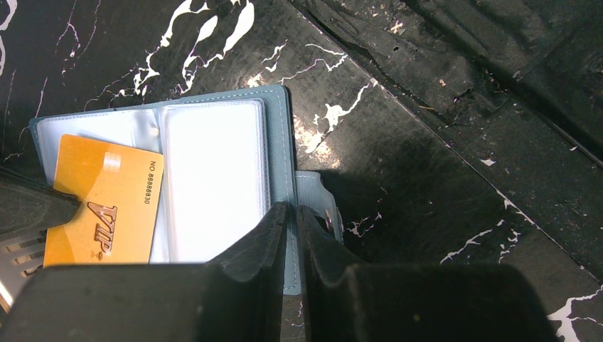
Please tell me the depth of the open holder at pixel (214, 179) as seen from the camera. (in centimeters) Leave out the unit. 15.4
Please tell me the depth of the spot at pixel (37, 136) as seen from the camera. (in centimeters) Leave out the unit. 18.3
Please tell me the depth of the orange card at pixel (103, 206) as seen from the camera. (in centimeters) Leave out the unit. 16.7
